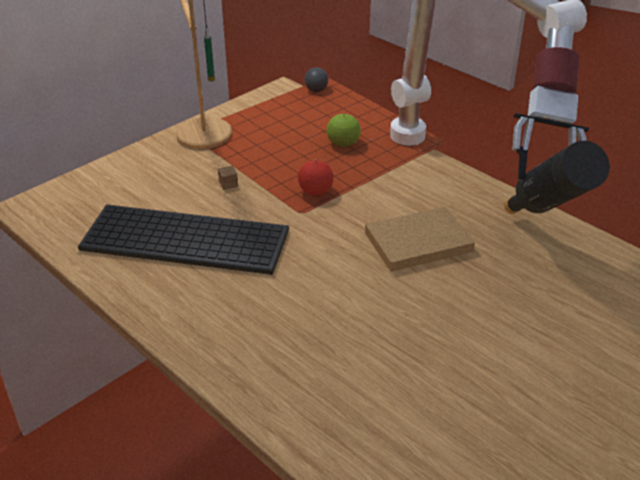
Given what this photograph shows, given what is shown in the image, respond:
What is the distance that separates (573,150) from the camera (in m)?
1.236

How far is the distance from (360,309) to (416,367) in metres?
0.152

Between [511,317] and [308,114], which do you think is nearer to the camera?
[511,317]

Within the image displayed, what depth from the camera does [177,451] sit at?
2.211 metres

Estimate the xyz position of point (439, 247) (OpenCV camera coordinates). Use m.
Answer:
(0.210, 0.013, 1.438)

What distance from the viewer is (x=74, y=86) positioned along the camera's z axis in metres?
1.869

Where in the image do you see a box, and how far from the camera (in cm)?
(418,238), 145.8 cm

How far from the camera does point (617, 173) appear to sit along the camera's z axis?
10.723ft

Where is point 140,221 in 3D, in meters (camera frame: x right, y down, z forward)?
(-0.332, -0.034, 1.509)

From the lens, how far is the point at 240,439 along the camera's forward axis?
1.163 meters

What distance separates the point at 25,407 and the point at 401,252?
1294 millimetres

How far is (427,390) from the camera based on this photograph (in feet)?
3.965

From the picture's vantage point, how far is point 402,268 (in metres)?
1.424

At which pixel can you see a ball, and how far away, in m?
(316,79), 1.892 m

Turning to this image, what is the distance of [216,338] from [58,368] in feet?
3.620

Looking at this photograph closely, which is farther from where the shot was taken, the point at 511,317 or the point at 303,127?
the point at 303,127

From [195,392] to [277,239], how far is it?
14.11 inches

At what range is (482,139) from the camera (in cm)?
347.4

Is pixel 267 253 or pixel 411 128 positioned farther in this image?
pixel 411 128
